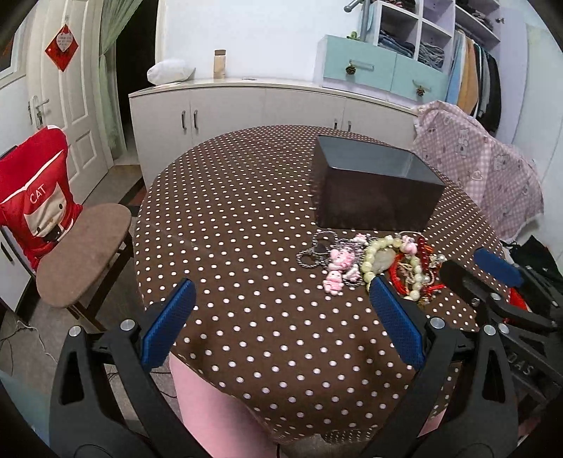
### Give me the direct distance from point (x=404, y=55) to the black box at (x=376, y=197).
114.0 cm

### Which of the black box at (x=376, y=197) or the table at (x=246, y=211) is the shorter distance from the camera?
the black box

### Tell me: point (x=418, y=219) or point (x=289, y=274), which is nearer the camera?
point (x=289, y=274)

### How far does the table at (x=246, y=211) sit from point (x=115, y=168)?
224.8 cm

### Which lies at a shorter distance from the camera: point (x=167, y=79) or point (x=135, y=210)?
point (x=167, y=79)

